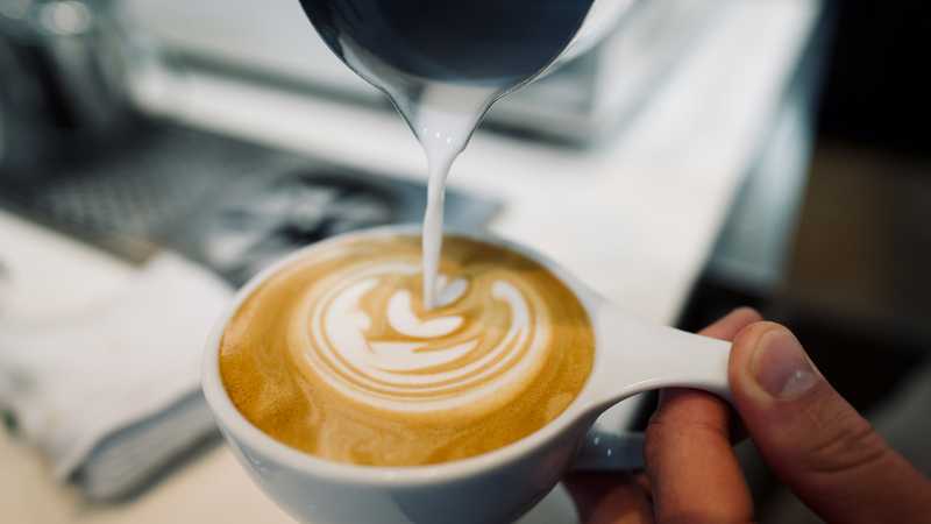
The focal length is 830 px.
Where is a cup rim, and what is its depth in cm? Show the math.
Pixel: (383, 472)
Edges: (205, 395), (592, 374)
Span in pixels = sqrt((592 - 205)^2 + (395 - 374)^2) = 388 px
True span ≈ 8.4 cm
Distance = focal length * true span / span in pixels = 830 * 8.4 / 388 = 18.0 cm
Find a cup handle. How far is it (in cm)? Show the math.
Pixel: (642, 373)
Edges: (573, 468), (683, 331)
Span in pixels = sqrt((683 - 573)^2 + (468 - 331)^2) = 176 px
True span ≈ 4.2 cm
Distance = focal length * true span / span in pixels = 830 * 4.2 / 176 = 19.8 cm
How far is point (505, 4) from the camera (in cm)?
22.6
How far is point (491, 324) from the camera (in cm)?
22.8
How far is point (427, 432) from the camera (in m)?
0.19
